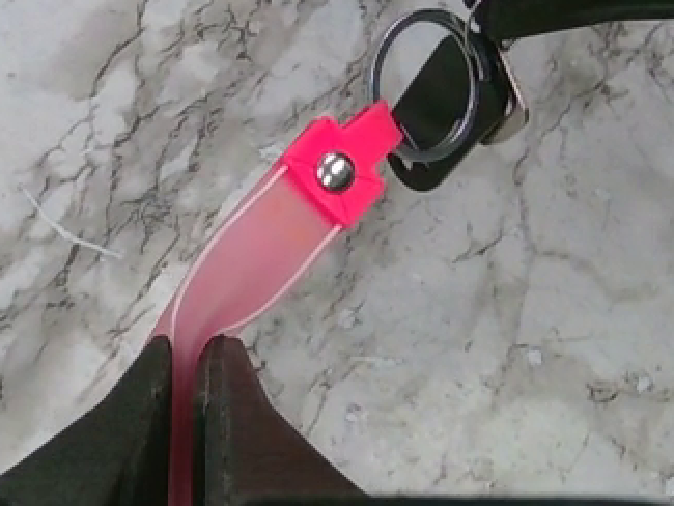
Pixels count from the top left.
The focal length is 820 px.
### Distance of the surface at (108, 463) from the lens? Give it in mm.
84

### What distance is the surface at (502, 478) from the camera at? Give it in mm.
291

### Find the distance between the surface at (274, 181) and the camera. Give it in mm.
151

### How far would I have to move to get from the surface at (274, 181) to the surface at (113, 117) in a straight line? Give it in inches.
6.3

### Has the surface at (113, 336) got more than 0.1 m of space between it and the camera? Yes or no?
yes

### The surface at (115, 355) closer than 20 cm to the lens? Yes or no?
no

